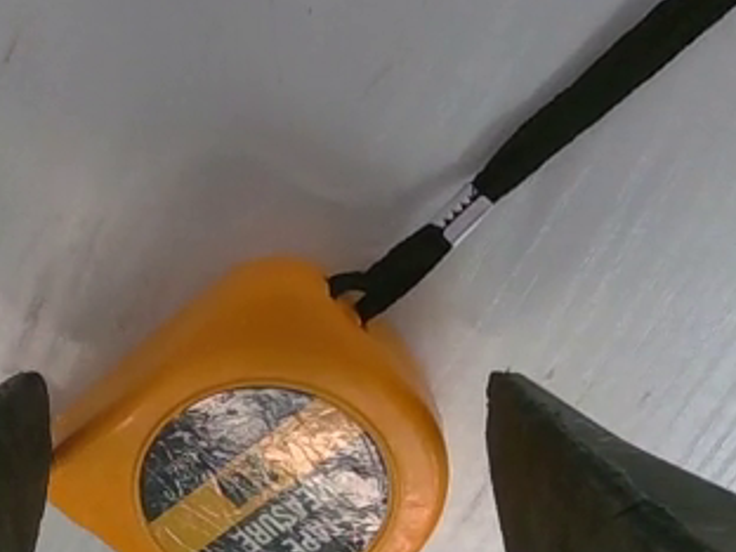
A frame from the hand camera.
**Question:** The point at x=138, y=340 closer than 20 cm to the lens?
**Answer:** yes

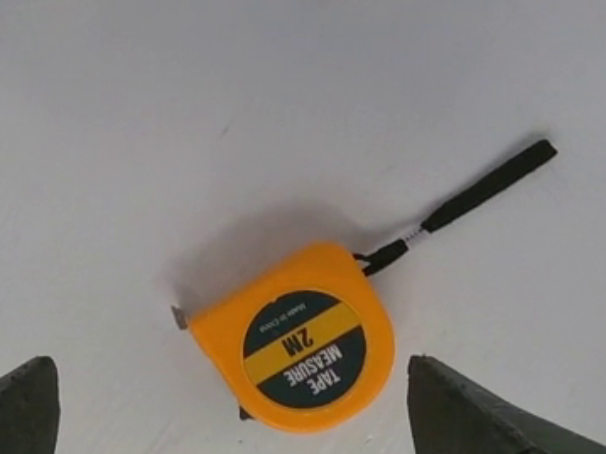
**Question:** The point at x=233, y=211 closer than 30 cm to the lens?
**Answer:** yes

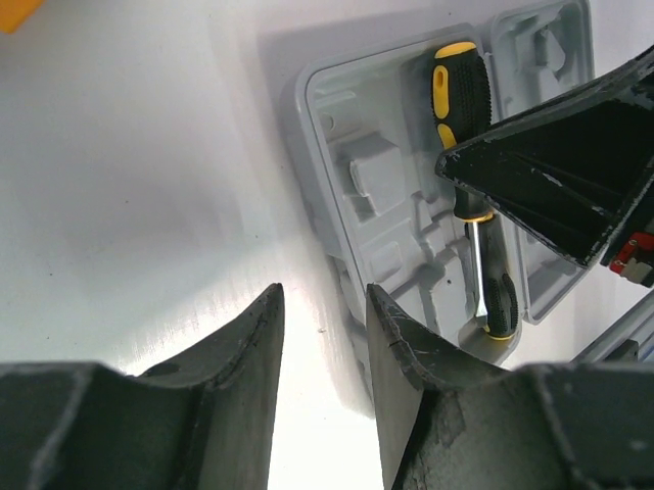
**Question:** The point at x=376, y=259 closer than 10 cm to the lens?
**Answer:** no

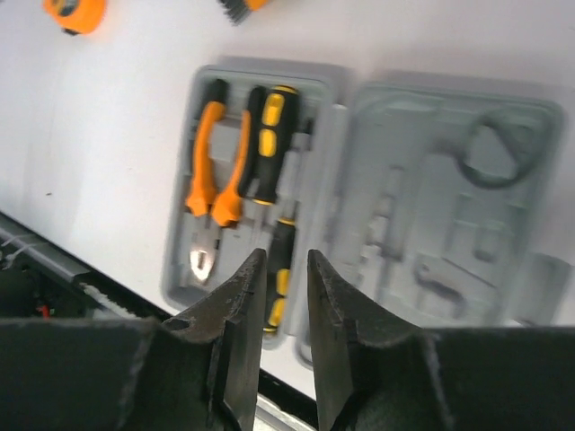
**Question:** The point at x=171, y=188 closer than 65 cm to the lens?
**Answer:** yes

